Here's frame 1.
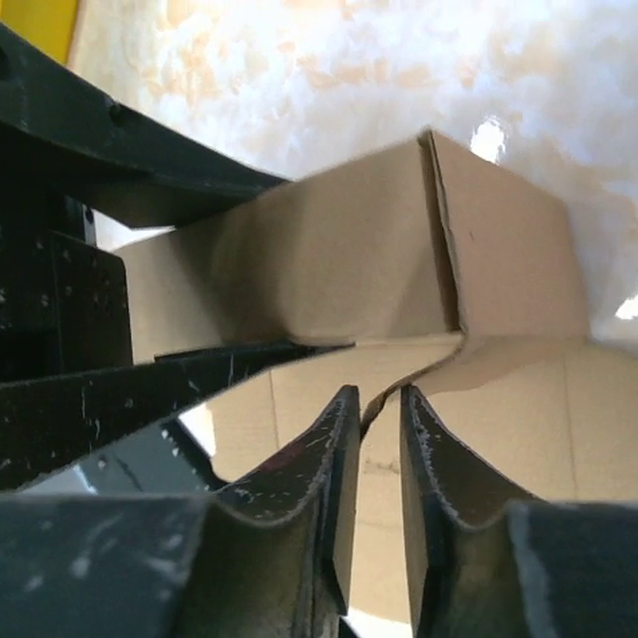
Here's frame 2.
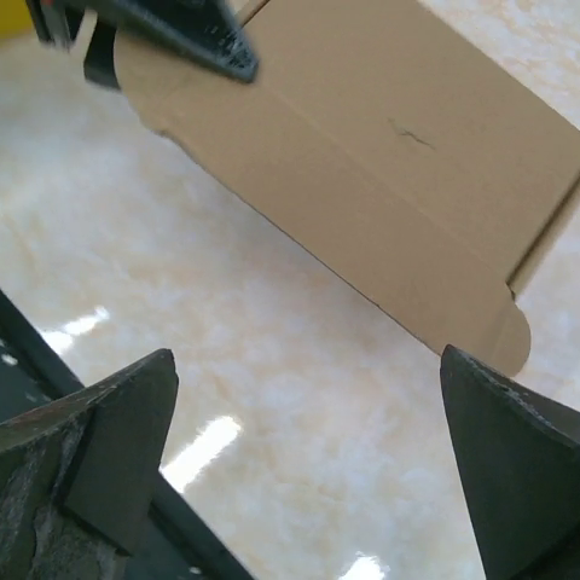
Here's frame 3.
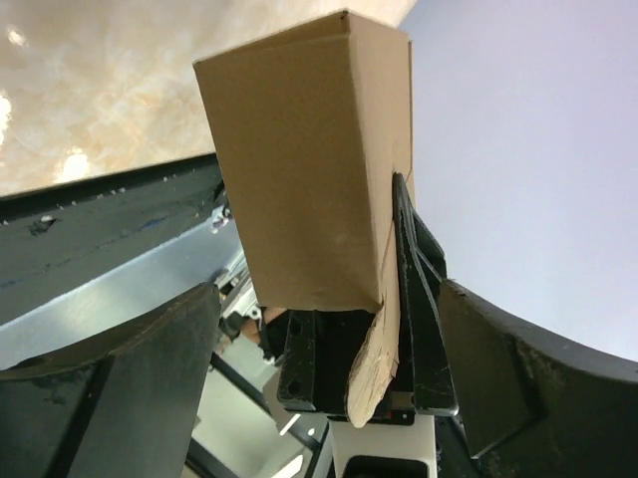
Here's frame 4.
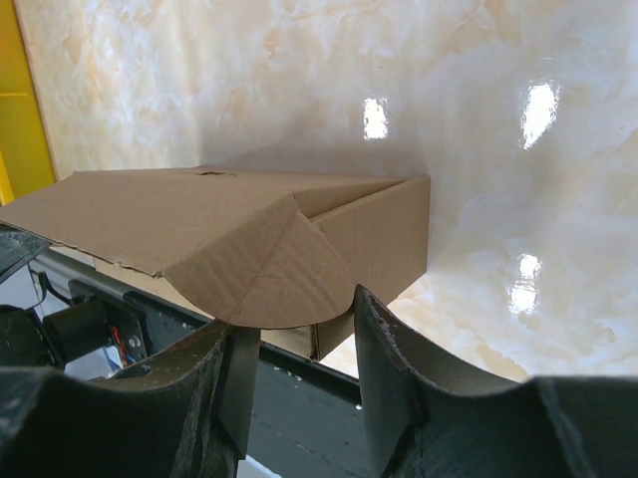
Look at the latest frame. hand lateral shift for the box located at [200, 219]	Left: 3.3 centimetres
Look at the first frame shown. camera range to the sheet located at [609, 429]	19.5 centimetres
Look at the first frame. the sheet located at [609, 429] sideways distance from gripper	Right: 8.4 centimetres
